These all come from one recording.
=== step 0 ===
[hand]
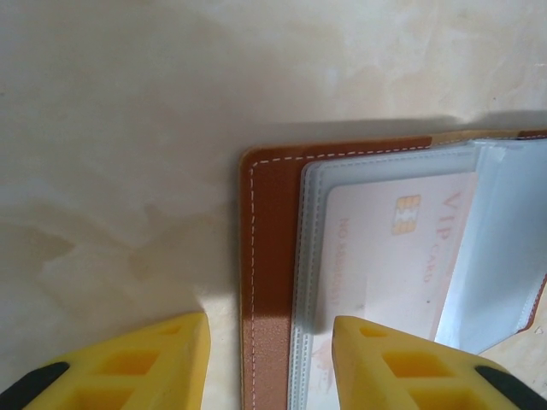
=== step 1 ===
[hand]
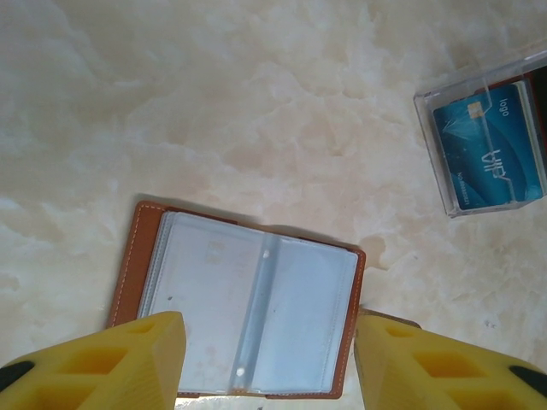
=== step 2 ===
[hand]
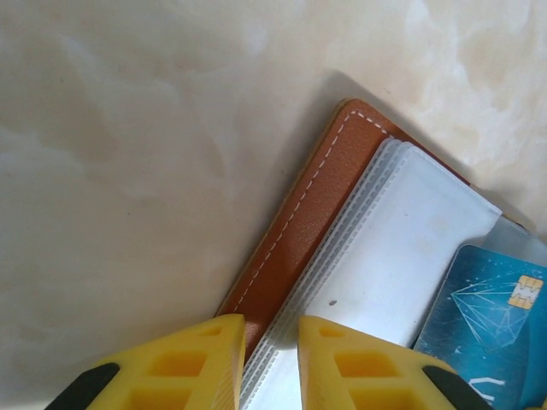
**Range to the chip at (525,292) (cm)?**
roughly 11.5 centimeters

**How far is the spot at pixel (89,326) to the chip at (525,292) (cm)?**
roughly 13.6 centimeters

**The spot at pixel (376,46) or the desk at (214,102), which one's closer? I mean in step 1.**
the desk at (214,102)

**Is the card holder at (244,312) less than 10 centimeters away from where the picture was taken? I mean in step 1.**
no

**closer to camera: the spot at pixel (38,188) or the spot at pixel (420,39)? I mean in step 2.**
the spot at pixel (38,188)

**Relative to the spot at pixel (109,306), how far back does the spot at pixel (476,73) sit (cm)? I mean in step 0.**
roughly 2.3 centimeters

